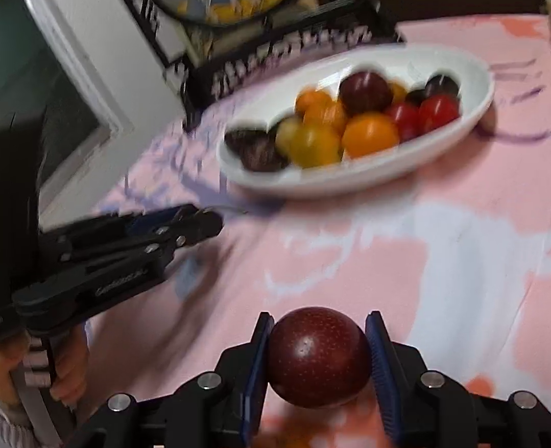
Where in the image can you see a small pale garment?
small pale garment not found
